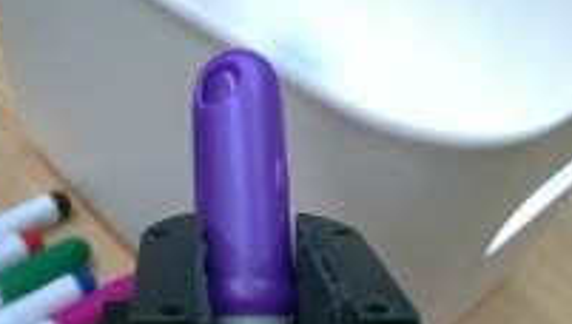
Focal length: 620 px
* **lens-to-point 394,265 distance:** 17.3 cm
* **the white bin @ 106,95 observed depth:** 22.5 cm
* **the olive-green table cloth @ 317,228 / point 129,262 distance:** olive-green table cloth not found
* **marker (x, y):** 243,180
